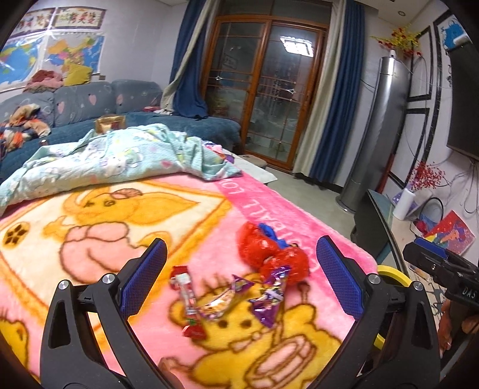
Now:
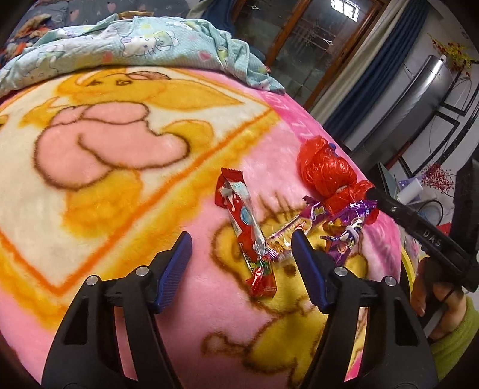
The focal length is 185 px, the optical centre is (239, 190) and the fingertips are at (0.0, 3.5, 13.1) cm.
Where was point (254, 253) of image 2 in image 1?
[187, 314]
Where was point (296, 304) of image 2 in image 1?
[228, 345]
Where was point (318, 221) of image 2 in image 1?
[244, 290]
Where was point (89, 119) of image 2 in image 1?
[92, 238]
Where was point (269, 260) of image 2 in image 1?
[199, 317]
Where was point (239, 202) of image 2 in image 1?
[180, 286]
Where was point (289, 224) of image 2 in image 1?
[221, 295]
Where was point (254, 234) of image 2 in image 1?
[186, 304]
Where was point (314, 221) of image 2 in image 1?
[239, 291]
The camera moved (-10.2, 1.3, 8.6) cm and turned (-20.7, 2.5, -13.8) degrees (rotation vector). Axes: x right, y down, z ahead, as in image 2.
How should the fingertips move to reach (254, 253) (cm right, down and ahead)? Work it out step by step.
Same point in image 1: (187, 314)
Lens distortion: too large to triangulate
Estimated depth ~ 11.7 cm
Right of the camera ~ 1.0 cm
Down from the camera ~ 4.2 cm
Offset = (right, down, depth) - fingertips = (1.0, 4.2, 11.7) - (0.0, 3.5, 13.1) = (1.0, 0.7, -1.4) cm
Between the fingers? yes
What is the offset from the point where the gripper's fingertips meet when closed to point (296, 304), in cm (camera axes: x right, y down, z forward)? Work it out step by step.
Same point in image 1: (228, 345)
Lens distortion: too large to triangulate
Estimated depth ~ 12.3 cm
Right of the camera ~ 4.6 cm
Down from the camera ~ 9.2 cm
Offset = (right, down, depth) - fingertips = (4.6, 9.2, 12.3) - (0.0, 3.5, 13.1) = (4.6, 5.7, -0.8) cm
Between the fingers? no
